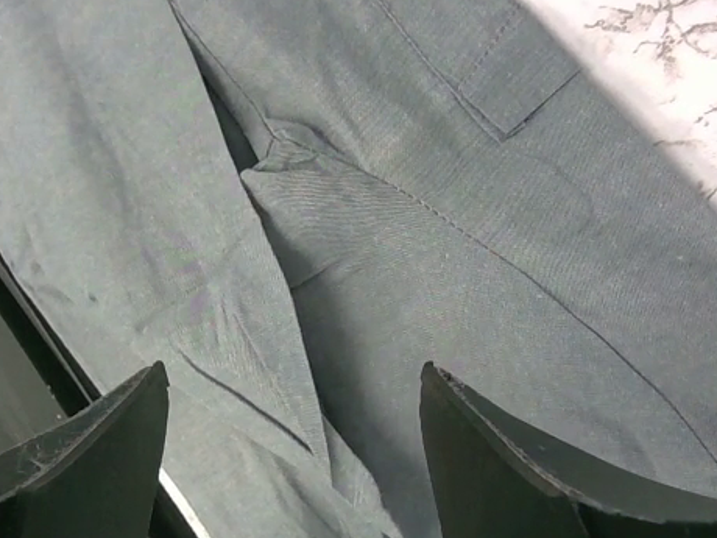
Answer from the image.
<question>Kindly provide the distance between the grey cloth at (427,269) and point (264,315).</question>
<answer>0.063 metres.</answer>
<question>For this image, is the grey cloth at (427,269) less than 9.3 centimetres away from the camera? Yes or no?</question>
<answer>No.</answer>
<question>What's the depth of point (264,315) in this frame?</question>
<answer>0.221 metres.</answer>
